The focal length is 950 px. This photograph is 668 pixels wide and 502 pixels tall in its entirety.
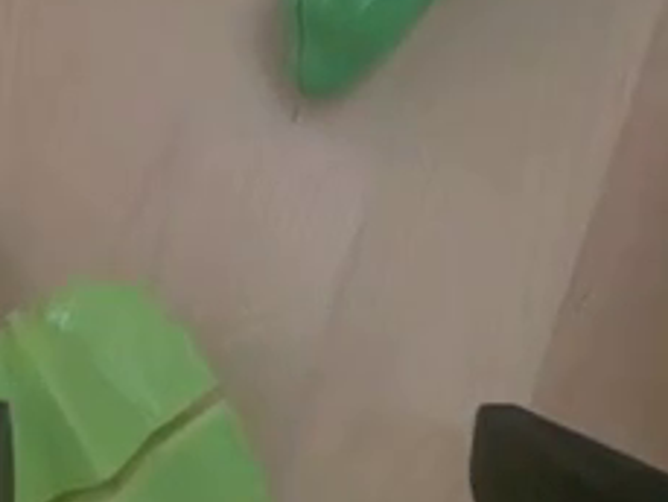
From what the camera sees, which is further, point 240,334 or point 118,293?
point 240,334

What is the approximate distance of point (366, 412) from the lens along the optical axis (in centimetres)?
20.8

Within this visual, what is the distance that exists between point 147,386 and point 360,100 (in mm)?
82

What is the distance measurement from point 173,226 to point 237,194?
1.5 centimetres

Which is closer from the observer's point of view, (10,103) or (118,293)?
(118,293)

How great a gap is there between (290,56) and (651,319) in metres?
0.100

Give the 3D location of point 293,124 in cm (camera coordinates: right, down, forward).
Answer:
(-1.0, -2.7, 20.5)

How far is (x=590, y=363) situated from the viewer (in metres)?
0.222

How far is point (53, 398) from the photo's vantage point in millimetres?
154

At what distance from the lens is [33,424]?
0.155 meters

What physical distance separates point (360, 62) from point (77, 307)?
7.5 centimetres

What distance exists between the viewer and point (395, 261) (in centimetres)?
21.1

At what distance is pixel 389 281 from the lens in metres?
0.210

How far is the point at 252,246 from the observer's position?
0.662 feet

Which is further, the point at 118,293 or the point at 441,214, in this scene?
the point at 441,214

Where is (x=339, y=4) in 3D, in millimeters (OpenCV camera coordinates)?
(0, -47, 186)

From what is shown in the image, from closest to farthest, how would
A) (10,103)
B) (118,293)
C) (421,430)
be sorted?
(118,293), (10,103), (421,430)

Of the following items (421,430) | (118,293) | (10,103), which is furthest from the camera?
(421,430)

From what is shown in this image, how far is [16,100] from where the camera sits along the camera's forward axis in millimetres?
189

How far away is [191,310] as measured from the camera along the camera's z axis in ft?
0.648

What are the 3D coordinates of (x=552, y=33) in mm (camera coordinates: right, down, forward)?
(46, -47, 222)

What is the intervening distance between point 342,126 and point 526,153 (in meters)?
0.041

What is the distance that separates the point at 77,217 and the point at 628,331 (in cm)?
12.3
